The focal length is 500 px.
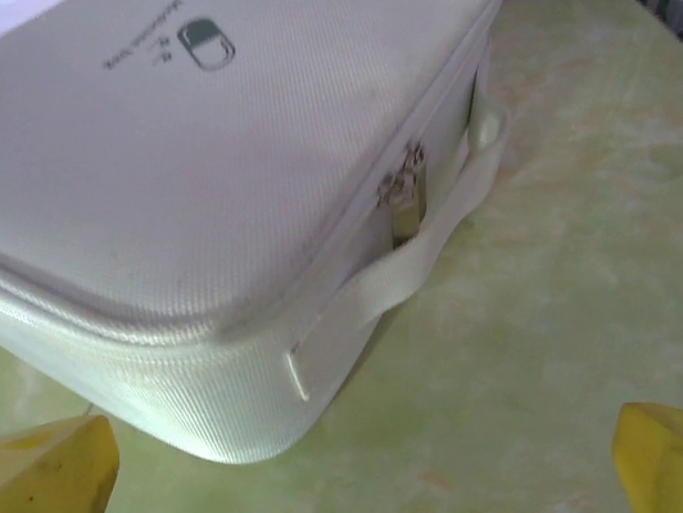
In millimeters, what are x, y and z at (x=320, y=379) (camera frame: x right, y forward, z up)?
(-7, 177, -43)

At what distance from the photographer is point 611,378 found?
0.644ft

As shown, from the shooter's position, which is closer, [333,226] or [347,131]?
[333,226]

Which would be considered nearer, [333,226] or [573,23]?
[333,226]

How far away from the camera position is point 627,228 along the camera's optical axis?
24.2 centimetres

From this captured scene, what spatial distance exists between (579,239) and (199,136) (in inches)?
7.19

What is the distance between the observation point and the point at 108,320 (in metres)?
0.125

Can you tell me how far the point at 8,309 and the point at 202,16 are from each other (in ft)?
0.495

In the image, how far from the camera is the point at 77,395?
0.719 ft

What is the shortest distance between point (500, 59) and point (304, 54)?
20.9 centimetres

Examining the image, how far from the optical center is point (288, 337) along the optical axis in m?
0.140

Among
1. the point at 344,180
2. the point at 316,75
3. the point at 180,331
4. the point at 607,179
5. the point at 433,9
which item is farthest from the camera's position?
the point at 607,179

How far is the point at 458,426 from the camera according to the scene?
19.3 cm

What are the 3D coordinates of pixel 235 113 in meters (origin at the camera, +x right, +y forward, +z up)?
(-0.036, 0.172, 0.049)

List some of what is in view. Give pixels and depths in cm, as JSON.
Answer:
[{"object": "white zip case", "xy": [198, 148], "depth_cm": 16.2}]

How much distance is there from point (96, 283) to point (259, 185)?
0.168 ft

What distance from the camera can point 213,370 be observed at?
5.14 inches

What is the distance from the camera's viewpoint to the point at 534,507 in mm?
172
